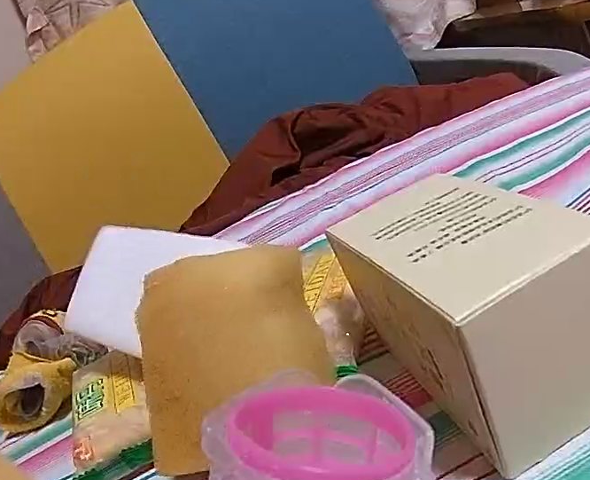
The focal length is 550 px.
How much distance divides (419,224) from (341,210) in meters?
0.198

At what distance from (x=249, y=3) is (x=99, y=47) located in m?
0.276

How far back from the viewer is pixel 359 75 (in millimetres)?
957

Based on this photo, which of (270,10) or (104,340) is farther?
(270,10)

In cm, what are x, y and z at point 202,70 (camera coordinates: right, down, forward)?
(-15.9, -30.8, 92.9)

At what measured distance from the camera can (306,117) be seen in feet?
2.085

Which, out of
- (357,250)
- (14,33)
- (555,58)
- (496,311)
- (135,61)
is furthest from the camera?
(14,33)

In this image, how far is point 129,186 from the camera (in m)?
0.931

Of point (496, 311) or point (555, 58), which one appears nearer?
point (496, 311)

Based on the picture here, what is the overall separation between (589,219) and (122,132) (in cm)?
90.5

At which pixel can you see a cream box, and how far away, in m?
(493, 307), 0.109 m

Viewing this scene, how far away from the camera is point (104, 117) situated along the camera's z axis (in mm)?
923

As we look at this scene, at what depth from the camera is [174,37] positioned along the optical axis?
92.8 centimetres

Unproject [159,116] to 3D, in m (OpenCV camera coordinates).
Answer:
(-0.231, -0.226, 0.926)

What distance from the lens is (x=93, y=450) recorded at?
19.7 centimetres

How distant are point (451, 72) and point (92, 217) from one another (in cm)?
65.0

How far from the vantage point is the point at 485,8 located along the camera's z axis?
1.058 m

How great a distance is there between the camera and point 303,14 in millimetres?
946
